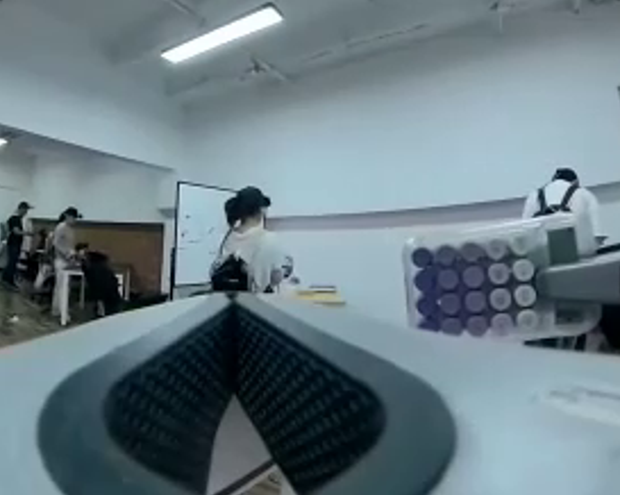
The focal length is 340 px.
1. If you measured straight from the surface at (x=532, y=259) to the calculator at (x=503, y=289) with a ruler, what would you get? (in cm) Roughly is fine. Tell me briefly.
3 centimetres or so.
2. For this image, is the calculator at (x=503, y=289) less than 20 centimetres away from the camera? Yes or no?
no
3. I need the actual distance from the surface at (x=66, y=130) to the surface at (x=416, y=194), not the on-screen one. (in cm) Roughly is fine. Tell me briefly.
I'd say 344 centimetres.
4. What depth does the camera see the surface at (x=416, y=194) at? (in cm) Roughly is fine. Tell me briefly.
Depth: 312 centimetres.
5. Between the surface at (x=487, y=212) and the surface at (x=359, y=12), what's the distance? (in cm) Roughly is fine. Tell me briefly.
Roughly 209 centimetres.
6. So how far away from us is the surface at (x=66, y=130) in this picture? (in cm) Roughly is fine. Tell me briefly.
The camera is 271 centimetres from the surface at (x=66, y=130).
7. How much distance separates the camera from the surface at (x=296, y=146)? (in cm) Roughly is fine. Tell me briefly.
The camera is 355 centimetres from the surface at (x=296, y=146).
